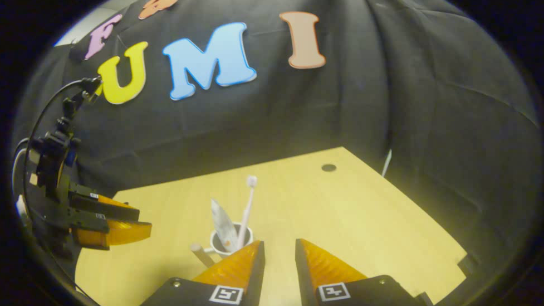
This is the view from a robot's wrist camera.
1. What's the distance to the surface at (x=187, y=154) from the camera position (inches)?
27.3 in.
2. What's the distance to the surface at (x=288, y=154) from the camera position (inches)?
30.8 in.
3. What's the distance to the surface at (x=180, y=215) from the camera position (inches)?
19.0 in.
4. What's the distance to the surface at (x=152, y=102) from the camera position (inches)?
22.6 in.
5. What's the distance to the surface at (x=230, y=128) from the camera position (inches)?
26.9 in.
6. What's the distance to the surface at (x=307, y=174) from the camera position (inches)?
24.4 in.
